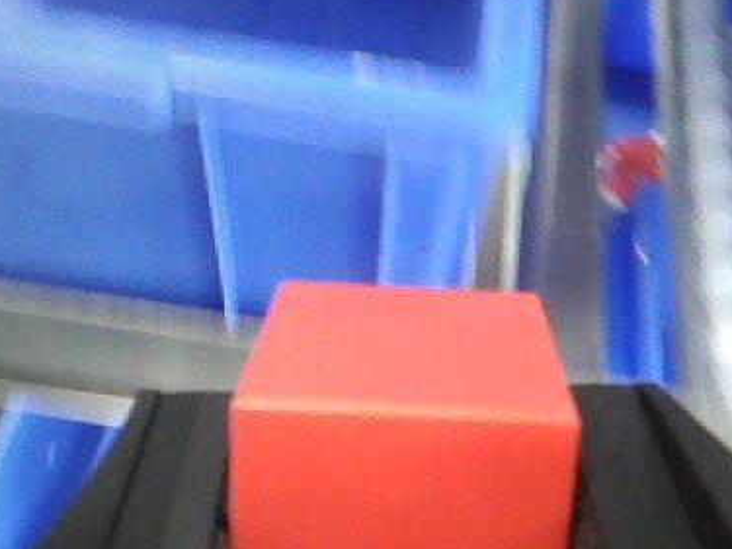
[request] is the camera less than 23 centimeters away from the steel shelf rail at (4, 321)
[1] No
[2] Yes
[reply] [1]
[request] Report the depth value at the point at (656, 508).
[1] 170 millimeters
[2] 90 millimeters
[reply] [2]
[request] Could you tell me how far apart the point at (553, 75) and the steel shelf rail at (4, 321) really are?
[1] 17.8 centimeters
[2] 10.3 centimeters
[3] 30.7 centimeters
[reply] [3]
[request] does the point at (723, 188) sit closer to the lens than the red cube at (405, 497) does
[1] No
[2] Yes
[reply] [1]
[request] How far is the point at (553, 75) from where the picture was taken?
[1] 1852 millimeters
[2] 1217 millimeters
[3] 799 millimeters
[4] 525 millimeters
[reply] [4]
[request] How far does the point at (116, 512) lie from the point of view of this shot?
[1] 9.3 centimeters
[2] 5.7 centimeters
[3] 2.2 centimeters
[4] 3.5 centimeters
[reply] [1]
